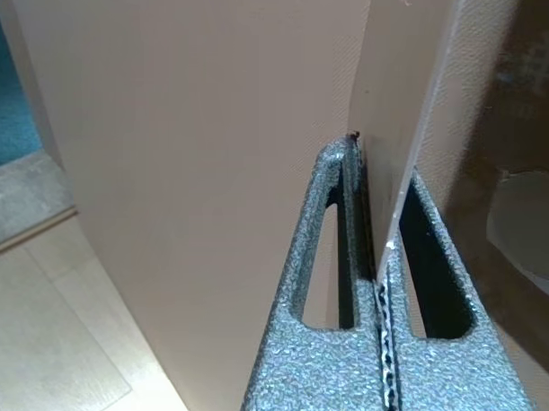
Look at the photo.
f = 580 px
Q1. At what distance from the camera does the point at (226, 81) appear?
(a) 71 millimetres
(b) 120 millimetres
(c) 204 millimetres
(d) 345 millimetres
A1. (d)

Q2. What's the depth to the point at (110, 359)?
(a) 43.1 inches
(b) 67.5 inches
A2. (a)

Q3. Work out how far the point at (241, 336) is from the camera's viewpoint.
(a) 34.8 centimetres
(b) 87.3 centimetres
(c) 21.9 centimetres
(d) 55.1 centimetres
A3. (d)

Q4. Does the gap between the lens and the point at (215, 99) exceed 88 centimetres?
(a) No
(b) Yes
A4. (a)

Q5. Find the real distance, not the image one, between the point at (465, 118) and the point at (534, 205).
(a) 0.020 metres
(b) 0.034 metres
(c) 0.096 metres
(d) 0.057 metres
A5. (b)

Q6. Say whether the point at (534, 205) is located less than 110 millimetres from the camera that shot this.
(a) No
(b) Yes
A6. (a)

